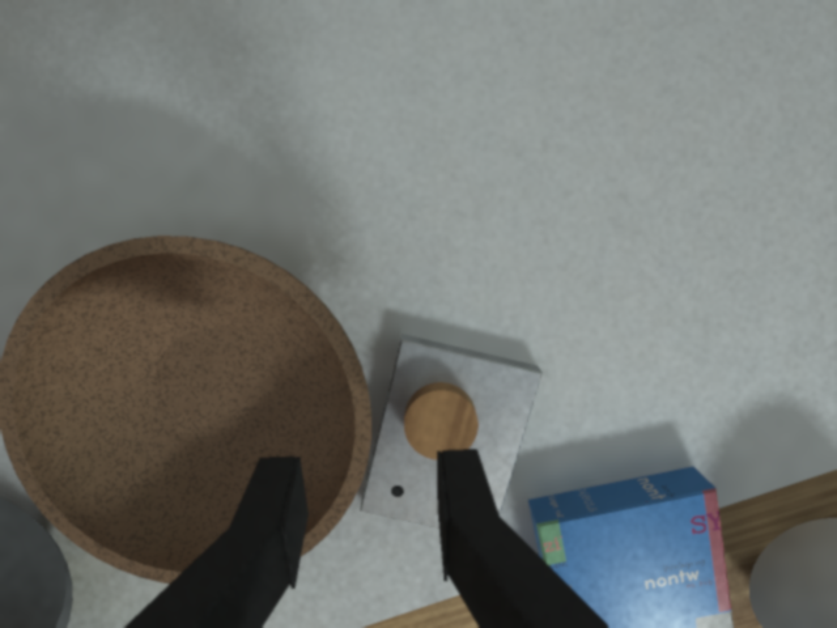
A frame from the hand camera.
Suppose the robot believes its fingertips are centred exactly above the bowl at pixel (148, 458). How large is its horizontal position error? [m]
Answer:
about 0.056 m
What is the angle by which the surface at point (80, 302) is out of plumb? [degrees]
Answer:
about 31 degrees
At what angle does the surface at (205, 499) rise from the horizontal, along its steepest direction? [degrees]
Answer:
about 35 degrees
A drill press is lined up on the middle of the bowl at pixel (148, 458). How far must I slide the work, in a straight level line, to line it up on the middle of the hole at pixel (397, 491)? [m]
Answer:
about 0.070 m
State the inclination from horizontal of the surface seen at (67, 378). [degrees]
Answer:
about 46 degrees
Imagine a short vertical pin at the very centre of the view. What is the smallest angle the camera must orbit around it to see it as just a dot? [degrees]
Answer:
about 12 degrees
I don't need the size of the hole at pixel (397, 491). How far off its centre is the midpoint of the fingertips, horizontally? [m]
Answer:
about 0.027 m
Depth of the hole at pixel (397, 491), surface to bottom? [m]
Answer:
about 0.006 m
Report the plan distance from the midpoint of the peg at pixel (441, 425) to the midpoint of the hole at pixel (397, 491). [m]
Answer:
about 0.031 m
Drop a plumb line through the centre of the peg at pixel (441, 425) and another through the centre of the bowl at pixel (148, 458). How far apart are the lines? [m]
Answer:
about 0.075 m
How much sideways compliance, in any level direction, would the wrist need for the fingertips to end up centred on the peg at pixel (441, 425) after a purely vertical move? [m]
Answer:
about 0.020 m
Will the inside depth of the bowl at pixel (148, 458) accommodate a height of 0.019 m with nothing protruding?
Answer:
yes
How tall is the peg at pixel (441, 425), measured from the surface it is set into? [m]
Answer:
about 0.008 m
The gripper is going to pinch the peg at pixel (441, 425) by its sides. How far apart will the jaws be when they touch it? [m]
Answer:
about 0.024 m
